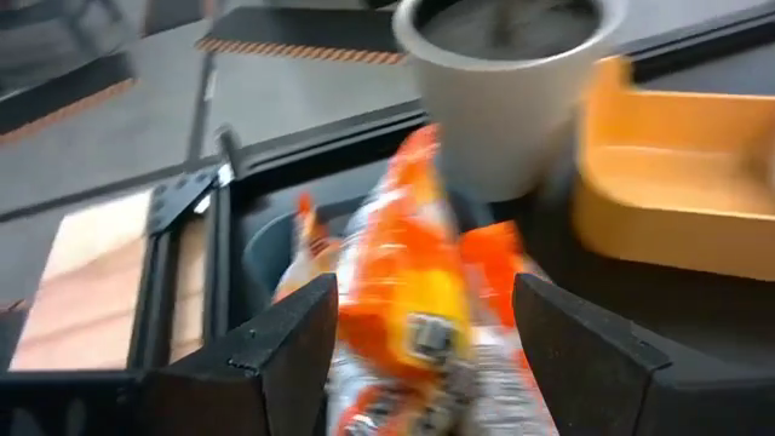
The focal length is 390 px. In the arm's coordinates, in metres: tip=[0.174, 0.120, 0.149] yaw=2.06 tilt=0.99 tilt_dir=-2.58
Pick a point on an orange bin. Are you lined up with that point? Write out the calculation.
Orange bin: at (693, 139)
Going straight down, the gripper lands at: (439, 412)
Error right in the picture ~ 0.220 m
Error up in the picture ~ 0.189 m
Picture right, in the arm's axes = (cos(yaw), sin(yaw)) = (cos(2.06), sin(2.06)) = (-0.470, 0.883)
Picture up, in the arm's axes = (-sin(yaw), cos(yaw)) = (-0.883, -0.470)
Move = error right * picture right + error up * picture up = 0.220 * (-0.470, 0.883) + 0.189 * (-0.883, -0.470) = (-0.270, 0.105) m
Target = tip + move = (0.174, 0.120) + (-0.270, 0.105) = (-0.096, 0.225) m
Length of the move = sqrt((-0.270)**2 + 0.105**2) = 0.290 m
Lined up (within 0.02 m)? 0.290 >= 0.02, so no
